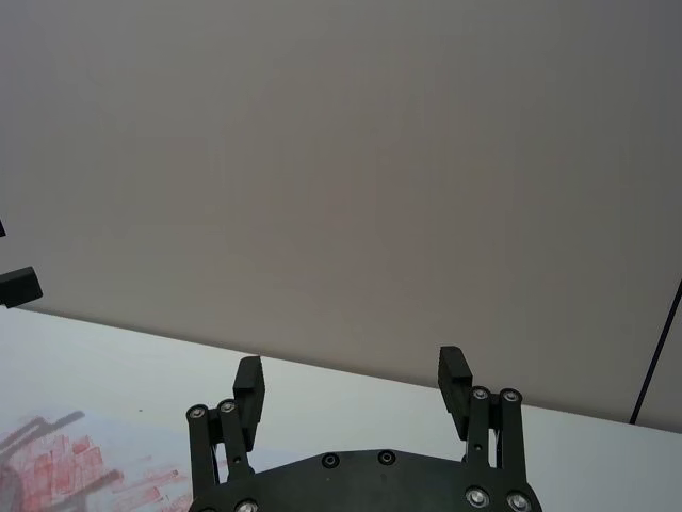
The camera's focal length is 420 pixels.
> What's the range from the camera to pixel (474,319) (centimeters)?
Maybe 43.0 cm.
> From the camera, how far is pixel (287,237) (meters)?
Somewhere near 0.440 m.
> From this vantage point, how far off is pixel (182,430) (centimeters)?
37.7 cm from the camera.
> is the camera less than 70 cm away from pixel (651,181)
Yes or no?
Yes.
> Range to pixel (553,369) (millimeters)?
Depth: 432 mm.
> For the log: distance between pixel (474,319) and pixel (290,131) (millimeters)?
Roughly 263 mm.
